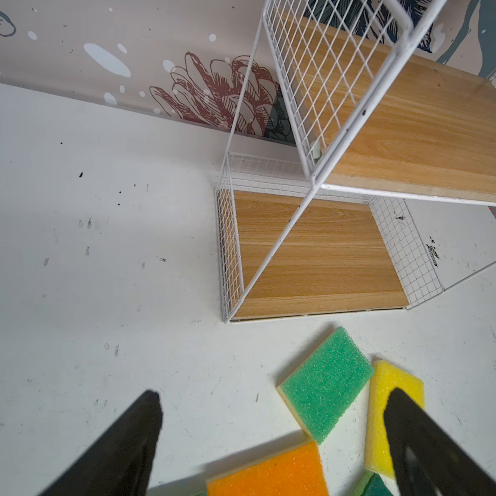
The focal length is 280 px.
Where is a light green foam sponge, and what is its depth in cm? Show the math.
Position in the image: (318, 391)
Endpoints: (295, 418), (361, 353)
Size in the image = √((361 - 295)² + (418 - 353)²) = 93 px
Actual size ≈ 11.6 cm
Distance from the camera = focal length · actual size / size in the image = 280 · 11.6 / 93 = 34.9 cm
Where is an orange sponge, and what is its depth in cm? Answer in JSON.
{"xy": [287, 474], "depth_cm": 27.5}
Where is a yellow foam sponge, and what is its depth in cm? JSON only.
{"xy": [389, 377], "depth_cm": 36.4}
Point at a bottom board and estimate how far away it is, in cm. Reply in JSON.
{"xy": [329, 273], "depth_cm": 42.3}
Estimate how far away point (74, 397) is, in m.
0.264
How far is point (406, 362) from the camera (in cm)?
40.9
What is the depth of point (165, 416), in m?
0.281
